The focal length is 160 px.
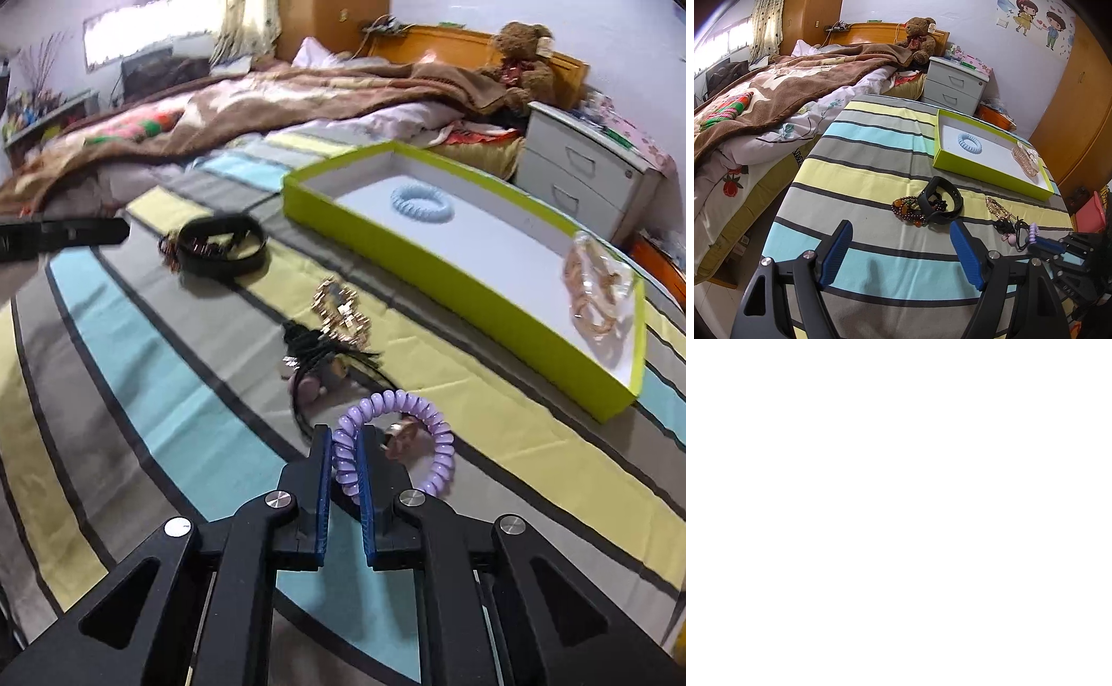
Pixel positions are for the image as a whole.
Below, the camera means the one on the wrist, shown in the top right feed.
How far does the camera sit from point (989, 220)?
0.194 meters

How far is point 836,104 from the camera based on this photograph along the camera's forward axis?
44.9cm

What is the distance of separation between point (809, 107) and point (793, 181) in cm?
34.3

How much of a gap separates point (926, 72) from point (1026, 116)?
99.4cm

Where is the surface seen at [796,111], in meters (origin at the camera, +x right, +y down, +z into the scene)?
(-0.312, -0.204, 0.377)

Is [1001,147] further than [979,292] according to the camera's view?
Yes

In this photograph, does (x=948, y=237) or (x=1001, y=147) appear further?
(x=1001, y=147)

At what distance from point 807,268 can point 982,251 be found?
9.5cm

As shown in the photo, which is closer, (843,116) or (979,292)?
(979,292)

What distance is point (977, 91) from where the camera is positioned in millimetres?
817

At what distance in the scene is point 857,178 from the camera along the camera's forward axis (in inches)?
7.85

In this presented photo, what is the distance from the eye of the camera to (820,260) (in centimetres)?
6.8

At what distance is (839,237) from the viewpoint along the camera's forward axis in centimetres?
9.1

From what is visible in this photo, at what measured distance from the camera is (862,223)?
163 mm

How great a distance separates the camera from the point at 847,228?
105mm

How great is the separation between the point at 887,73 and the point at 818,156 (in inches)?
28.93

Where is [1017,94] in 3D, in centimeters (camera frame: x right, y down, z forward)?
(102.4, -75.1, 97.4)
